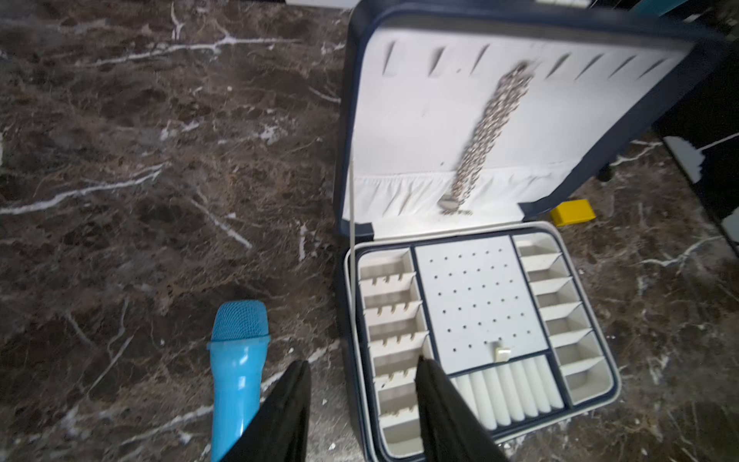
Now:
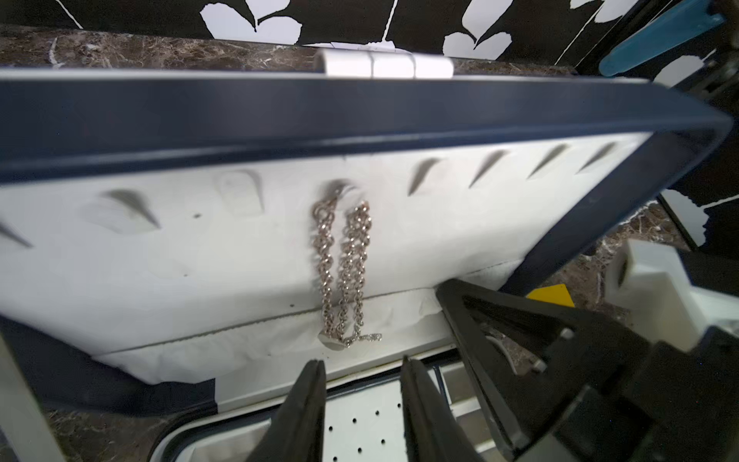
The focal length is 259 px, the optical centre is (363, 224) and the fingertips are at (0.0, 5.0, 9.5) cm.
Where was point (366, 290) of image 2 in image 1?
[486, 161]
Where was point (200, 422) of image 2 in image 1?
[369, 243]
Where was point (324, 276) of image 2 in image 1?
[473, 141]
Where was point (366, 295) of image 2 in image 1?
[484, 165]
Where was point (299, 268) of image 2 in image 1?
[466, 129]
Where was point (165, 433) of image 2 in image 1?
[353, 244]
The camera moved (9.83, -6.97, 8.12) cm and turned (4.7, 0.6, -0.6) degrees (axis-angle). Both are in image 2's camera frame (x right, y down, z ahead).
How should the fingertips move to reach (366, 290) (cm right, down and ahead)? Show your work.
In image 1: (486, 161)
Lens distortion: small
Corrected for the turn = (486, 161) rotated by (-4.7, -0.6, 0.6) degrees = (481, 185)
Parallax in x = 481 − 366 = 115 px
Pixels from centre = 481 − 363 = 118 px
Depth = (focal length × move right − pixels from centre × move ahead) / parallax = (259 × 9.83 − 118 × 8.12) / 115 = (2545.97 − 958.16) / 115 = 1587.81 / 115 = 13.8 cm
Right of the camera ≈ 0.2 cm
Down from the camera ≈ 3.3 cm
Offset = (right, down, depth) − fingertips = (0.2, 3.3, 13.8) − (0.0, 5.0, 9.5) = (0.2, -1.7, 4.3) cm
Is that point where the fingertips would close? no
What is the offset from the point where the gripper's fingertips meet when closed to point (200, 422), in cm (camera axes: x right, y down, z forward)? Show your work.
In image 1: (369, 243)
Lens distortion: small
Corrected for the turn = (369, 243) rotated by (-4.7, -0.6, 0.6) degrees = (366, 265)
Parallax in x = 366 − 200 = 166 px
Pixels from centre = 366 − 363 = 3 px
Depth = (focal length × move right − pixels from centre × move ahead) / parallax = (259 × 9.83 − 3 × 8.12) / 166 = (2545.97 − 24.36) / 166 = 2521.61 / 166 = 15.2 cm
Right of the camera ≈ -9.5 cm
Down from the camera ≈ 11.0 cm
Offset = (right, down, depth) − fingertips = (-9.5, 11.0, 15.2) − (0.0, 5.0, 9.5) = (-9.5, 6.0, 5.7) cm
Is that point where the fingertips would close? no
